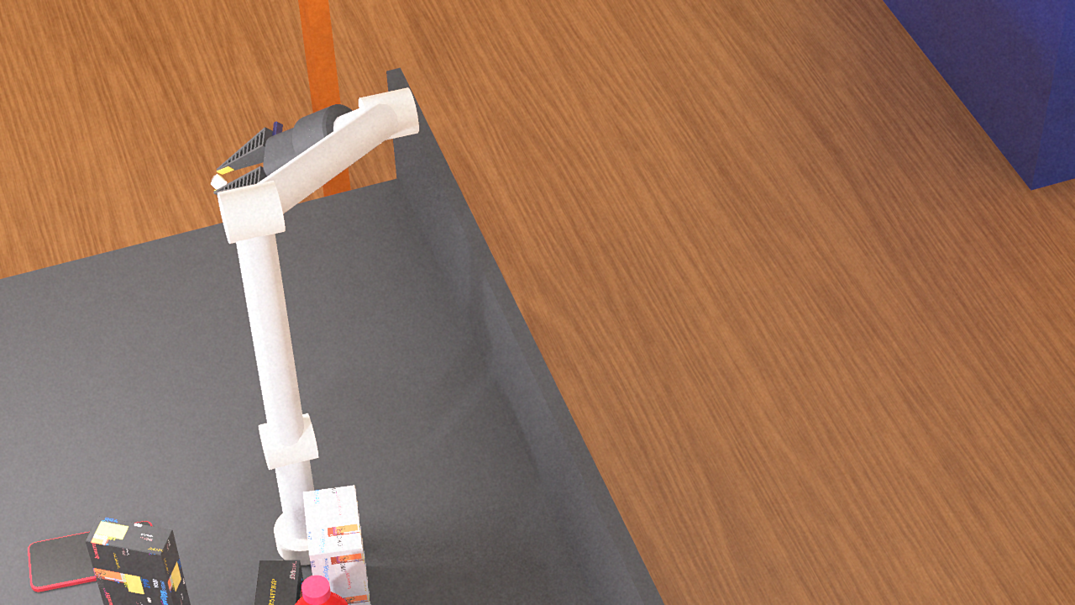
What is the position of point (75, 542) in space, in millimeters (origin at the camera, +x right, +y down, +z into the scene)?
(-552, 286, 2486)

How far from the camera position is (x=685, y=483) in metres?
3.312

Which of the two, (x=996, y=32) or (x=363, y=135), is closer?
(x=363, y=135)

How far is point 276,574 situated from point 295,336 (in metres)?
0.420

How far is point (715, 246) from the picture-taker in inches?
145.17

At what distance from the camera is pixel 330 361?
269.3 centimetres

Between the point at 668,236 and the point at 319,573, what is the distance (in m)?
1.533

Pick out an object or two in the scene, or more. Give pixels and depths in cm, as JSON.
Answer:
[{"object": "box", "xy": [337, 542], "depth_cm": 229.7}]

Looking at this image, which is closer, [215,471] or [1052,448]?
[215,471]

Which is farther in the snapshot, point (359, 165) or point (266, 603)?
point (359, 165)

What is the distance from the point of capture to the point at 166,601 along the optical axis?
2309mm

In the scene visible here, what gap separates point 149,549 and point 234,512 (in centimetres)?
27.6

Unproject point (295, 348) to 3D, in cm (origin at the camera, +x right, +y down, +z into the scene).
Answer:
(-31.5, 6.0, 271.1)

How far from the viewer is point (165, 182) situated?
384.0 cm

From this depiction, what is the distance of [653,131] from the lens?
3.908 m

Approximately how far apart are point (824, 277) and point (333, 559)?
1548mm

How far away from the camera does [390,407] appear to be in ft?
8.645

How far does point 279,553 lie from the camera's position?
8.109 ft
